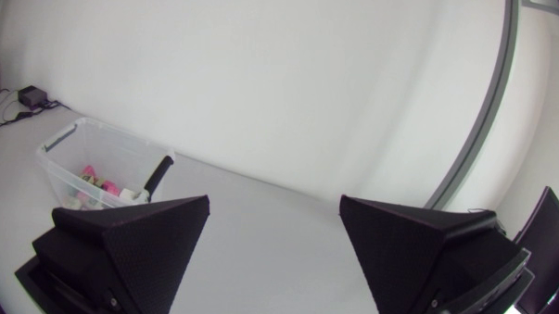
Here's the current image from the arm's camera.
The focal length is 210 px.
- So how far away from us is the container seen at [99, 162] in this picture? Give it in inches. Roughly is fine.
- Approx. 15 inches.
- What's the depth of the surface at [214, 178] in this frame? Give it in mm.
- Approx. 650 millimetres.
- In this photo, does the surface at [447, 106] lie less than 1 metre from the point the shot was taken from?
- Yes.
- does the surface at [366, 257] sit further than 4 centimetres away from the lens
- Yes.
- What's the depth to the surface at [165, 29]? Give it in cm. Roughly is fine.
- Approx. 49 centimetres.
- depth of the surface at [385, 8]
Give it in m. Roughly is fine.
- Approx. 0.47 metres.
